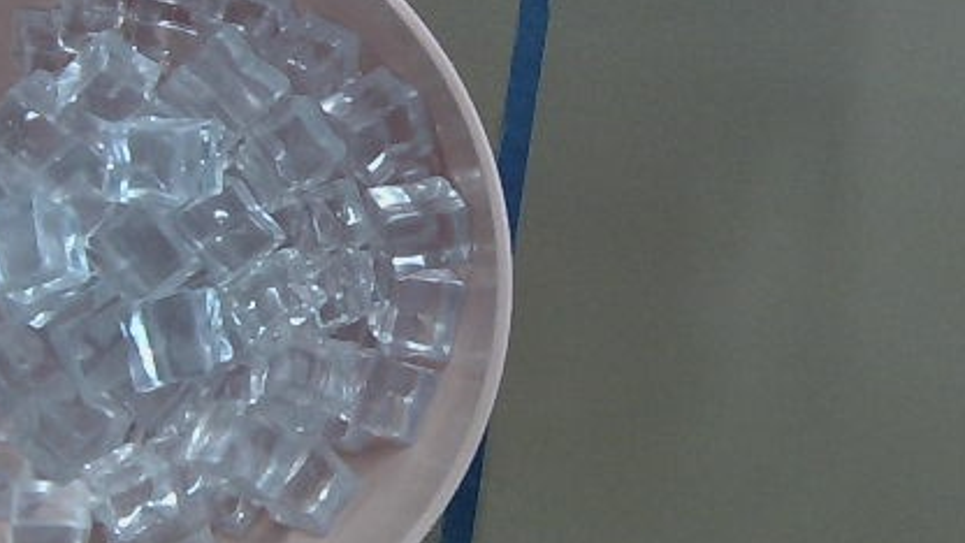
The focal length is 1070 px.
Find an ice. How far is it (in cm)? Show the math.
Position in the image: (45, 523)
Edge pixels: (7, 534), (86, 539)
Apparent size = √((86 - 7)² + (539 - 534)²) = 79 px
True size ≈ 2.2 cm
Depth = focal length × true size / apparent size = 1070 × 2.2 / 79 = 29.8 cm
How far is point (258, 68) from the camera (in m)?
0.29
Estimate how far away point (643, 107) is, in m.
0.35
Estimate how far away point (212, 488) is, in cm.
30.5
